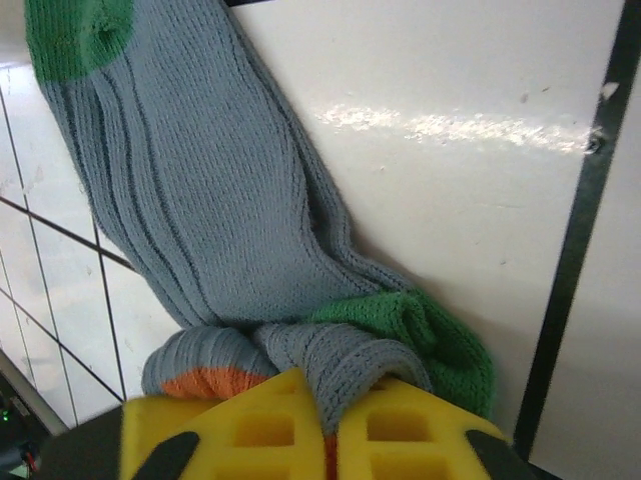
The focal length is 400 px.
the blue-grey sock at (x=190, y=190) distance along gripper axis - 4.7 cm
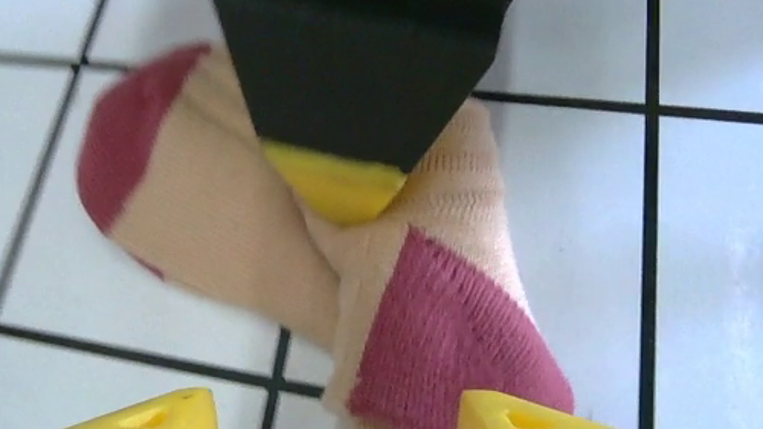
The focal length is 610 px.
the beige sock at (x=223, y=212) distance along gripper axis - 10.2 cm
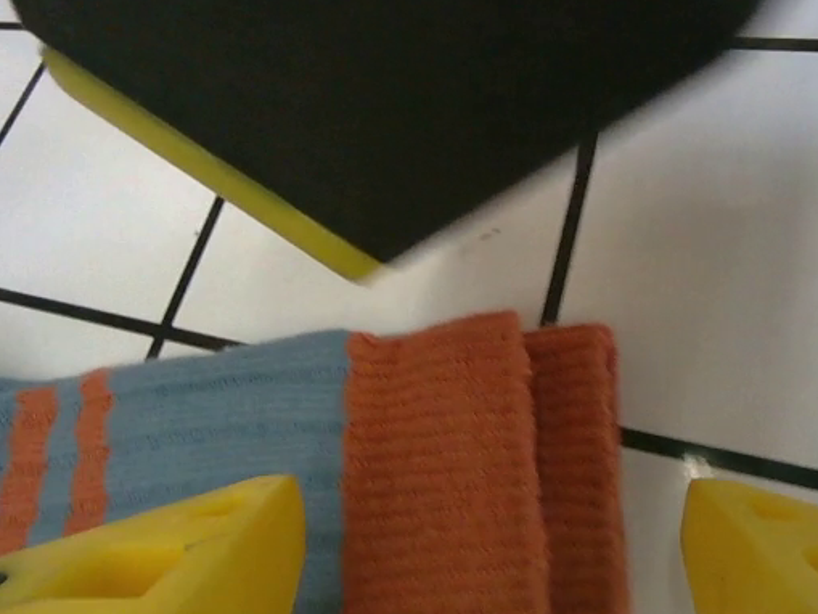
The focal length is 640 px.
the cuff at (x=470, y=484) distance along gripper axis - 2.1 cm
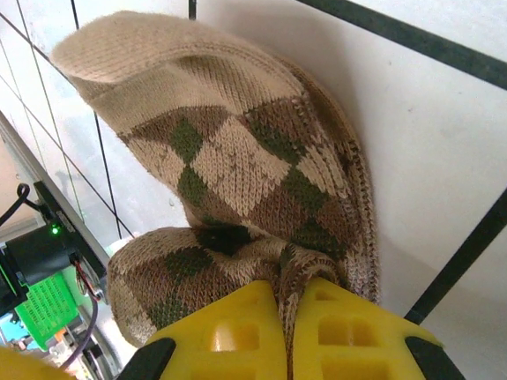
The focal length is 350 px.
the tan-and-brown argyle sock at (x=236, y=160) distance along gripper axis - 2.0 cm
